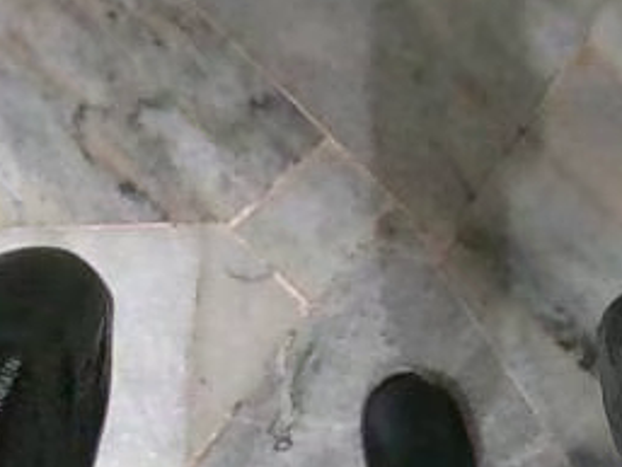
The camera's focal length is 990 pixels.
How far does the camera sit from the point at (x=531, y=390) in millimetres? 642 mm
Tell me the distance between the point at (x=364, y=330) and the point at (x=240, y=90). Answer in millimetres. 177 mm
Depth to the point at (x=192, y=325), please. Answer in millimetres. 645 mm
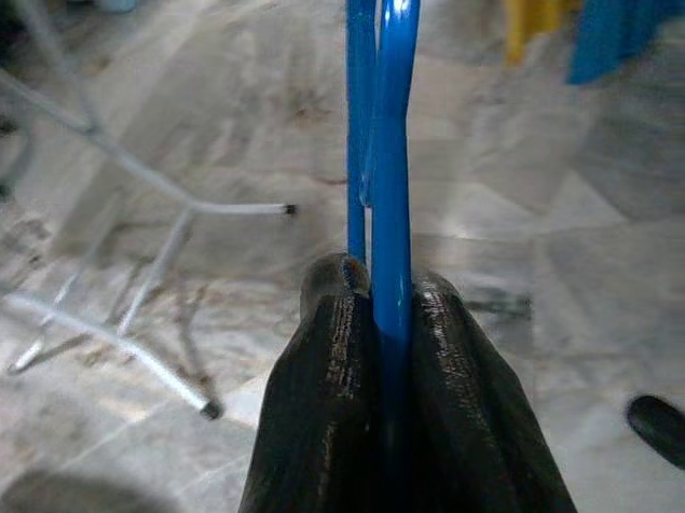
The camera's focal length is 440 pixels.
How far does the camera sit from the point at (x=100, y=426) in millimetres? 914 mm
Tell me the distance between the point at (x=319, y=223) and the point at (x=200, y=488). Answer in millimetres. 580 mm
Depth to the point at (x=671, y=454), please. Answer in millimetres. 628 mm
